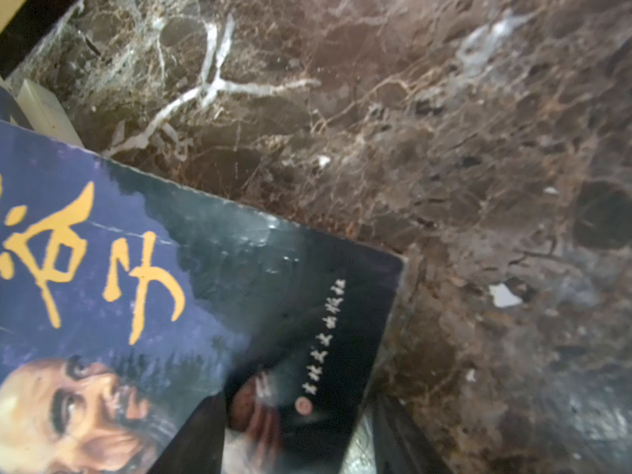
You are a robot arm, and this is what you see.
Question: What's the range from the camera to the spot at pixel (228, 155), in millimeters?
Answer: Approximately 119 millimeters

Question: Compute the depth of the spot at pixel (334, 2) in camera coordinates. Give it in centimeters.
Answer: Approximately 10.4 centimeters

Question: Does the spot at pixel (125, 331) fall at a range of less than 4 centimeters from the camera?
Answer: No

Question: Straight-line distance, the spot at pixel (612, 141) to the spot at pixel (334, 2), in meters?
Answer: Approximately 0.090 meters

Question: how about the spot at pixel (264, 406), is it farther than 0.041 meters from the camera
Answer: Yes

